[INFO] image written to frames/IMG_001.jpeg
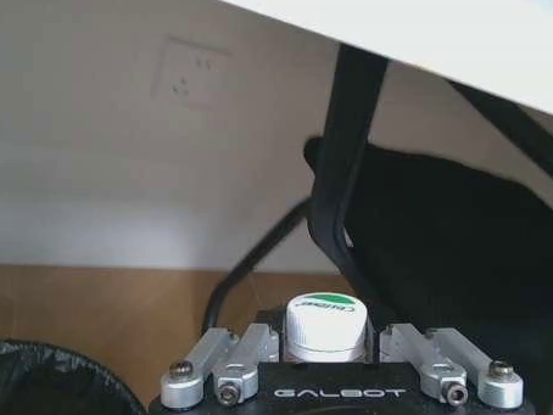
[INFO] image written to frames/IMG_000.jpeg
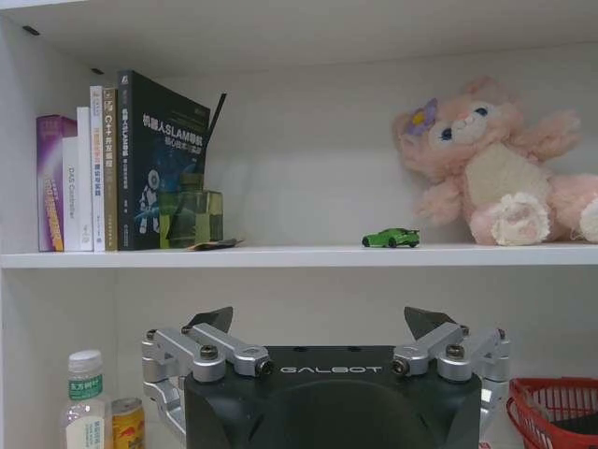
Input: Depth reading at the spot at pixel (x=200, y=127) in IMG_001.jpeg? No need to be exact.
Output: 24 inches
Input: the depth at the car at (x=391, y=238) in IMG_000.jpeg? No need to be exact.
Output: 18 inches
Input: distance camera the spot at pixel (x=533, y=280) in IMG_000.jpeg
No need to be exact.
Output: 24 inches
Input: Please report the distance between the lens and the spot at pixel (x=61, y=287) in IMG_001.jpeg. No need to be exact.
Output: 27 inches
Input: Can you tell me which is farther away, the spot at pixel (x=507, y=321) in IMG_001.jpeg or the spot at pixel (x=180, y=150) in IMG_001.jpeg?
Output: The spot at pixel (x=180, y=150) in IMG_001.jpeg
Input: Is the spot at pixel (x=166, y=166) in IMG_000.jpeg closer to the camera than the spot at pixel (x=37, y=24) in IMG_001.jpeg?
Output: Nope
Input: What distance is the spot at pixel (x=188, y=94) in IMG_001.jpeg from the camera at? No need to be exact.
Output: 23 inches
